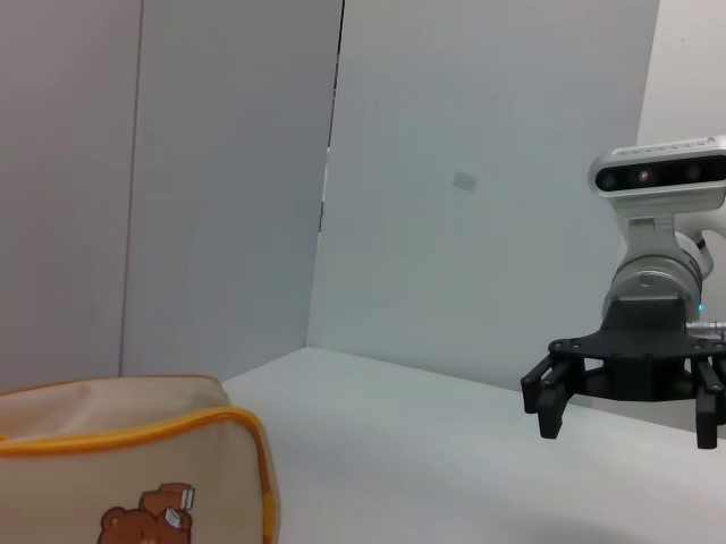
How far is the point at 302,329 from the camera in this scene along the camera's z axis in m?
1.015

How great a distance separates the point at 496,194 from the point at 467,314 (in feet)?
0.562

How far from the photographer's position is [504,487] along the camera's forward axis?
2.042 feet

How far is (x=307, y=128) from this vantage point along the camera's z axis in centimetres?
90.6

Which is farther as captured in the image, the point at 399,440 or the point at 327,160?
the point at 327,160

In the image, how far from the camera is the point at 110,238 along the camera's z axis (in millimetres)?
598

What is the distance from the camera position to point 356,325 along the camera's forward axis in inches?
40.03

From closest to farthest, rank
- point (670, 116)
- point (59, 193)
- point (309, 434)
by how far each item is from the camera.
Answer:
point (59, 193) < point (309, 434) < point (670, 116)

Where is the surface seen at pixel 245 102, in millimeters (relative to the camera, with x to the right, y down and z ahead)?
(-119, -188, 754)

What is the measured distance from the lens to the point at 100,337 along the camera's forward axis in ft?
2.011

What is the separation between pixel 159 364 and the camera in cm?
69.9

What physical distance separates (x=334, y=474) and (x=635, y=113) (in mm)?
589

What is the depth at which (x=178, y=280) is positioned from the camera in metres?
0.704

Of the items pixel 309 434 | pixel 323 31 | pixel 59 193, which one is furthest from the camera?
pixel 323 31

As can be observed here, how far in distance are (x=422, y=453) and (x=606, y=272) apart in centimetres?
38.5

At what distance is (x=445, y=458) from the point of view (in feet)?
2.206

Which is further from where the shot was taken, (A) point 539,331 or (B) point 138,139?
(A) point 539,331

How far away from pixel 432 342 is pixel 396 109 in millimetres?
333

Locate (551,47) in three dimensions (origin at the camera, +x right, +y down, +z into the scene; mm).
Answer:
(251, -292, 890)

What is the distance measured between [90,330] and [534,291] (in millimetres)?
579

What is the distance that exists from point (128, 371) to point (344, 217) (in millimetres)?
429

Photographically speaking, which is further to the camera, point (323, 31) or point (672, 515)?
point (323, 31)

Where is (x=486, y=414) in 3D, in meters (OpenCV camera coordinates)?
(0.154, 0.164, 0.816)
